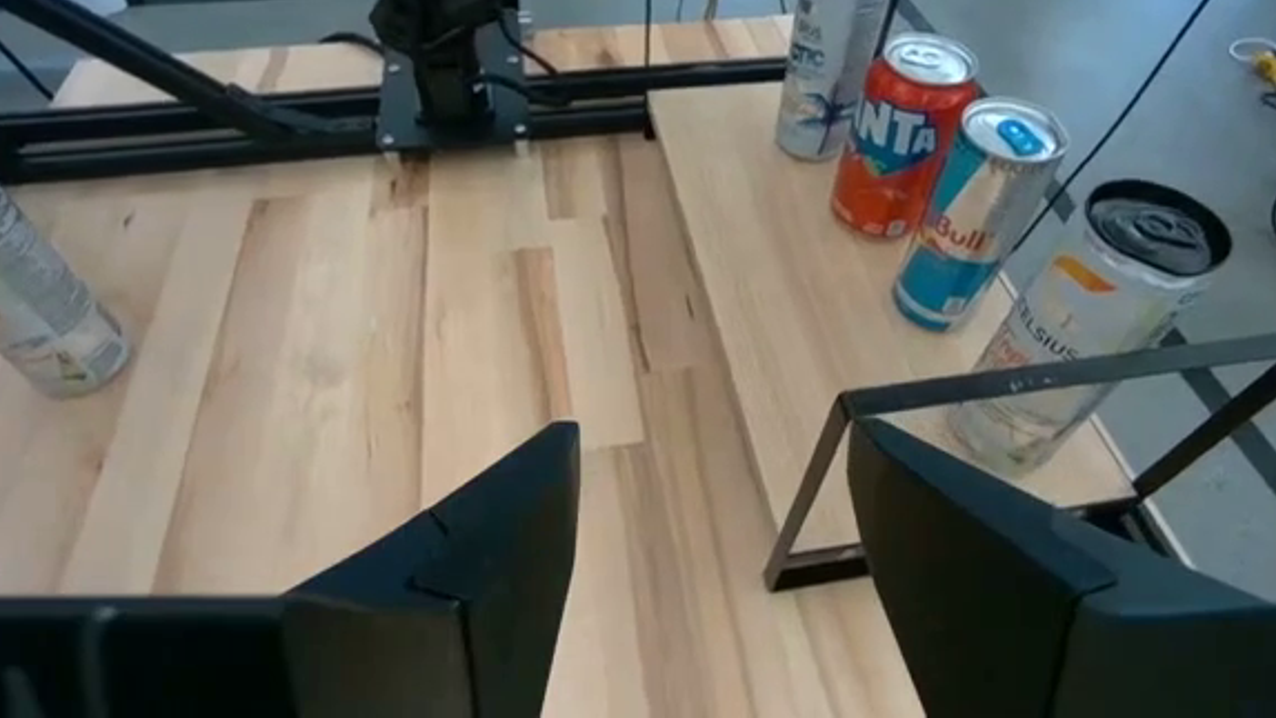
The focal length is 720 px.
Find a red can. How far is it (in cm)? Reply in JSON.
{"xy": [919, 92], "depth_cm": 40.8}
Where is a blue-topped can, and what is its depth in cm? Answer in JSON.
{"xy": [1008, 150], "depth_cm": 34.9}
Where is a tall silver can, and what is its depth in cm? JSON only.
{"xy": [21, 298], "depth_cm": 39.0}
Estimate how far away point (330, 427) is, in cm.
44.2
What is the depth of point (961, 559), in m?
0.074
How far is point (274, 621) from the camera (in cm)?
3.6
